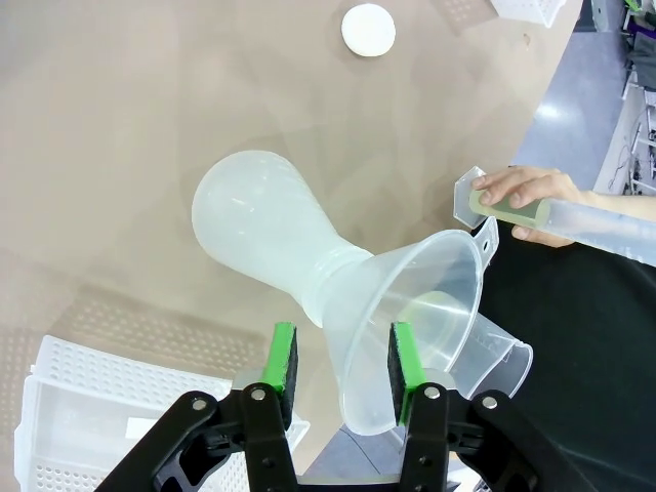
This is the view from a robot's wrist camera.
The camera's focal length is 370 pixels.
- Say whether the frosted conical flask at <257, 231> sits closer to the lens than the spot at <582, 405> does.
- yep
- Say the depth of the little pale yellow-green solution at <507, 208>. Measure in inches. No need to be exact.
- 13 in
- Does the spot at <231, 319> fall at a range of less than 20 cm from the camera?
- nope
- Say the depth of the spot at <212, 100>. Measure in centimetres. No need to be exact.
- 27 cm
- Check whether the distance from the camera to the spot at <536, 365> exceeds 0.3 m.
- yep
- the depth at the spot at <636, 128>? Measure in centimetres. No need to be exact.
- 283 cm
